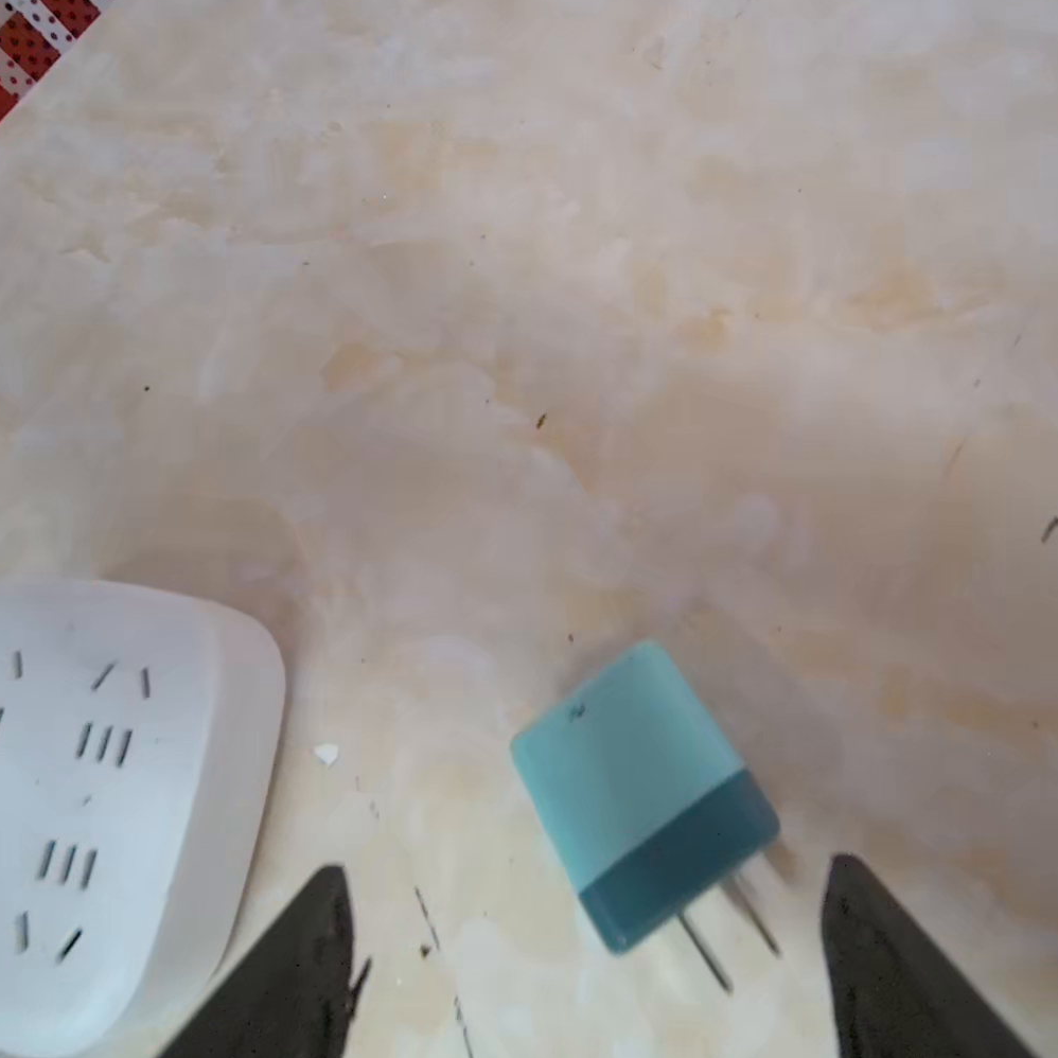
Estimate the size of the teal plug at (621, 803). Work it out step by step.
Real size ≈ 4.0 cm
Endpoints: (555, 850), (723, 734)
Size in pixels = √((723 − 555)² + (850 − 734)²) = 204 px
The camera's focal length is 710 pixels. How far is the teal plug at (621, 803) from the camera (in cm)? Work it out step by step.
Distance from the camera = focal length × real size ÷ size in pixels = 710 × 4.0 ÷ 204 = 13.9 cm
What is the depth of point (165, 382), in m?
0.25
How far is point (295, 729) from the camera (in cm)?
19.3
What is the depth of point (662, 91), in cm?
23.4
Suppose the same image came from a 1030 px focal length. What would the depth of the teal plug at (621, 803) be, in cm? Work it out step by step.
Distance from the camera = focal length × real size ÷ size in pixels = 1030 × 4.0 ÷ 204 = 20.2 cm
